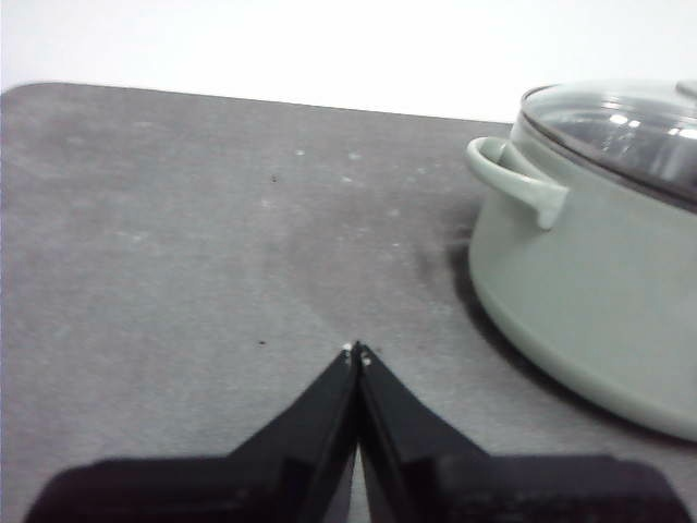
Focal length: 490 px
Question: Guess how far the spot at pixel x=668, y=49 is from the lens. Measure in m. Format: JSON
Answer: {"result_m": 0.765}

Question: Guess how far the spot at pixel x=266, y=366 is from the lens. Measure in m. Format: JSON
Answer: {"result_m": 0.287}

Question: Guess how far the spot at pixel x=1, y=156 is from the lens. Measure in m. Format: JSON
Answer: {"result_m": 0.467}

Question: Guess how far the spot at pixel x=400, y=102 is from the lens. Measure in m. Format: JSON
Answer: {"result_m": 0.769}

Question: Guess how far the spot at pixel x=616, y=410 is from the lens. Measure in m. Format: JSON
Answer: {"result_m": 0.267}

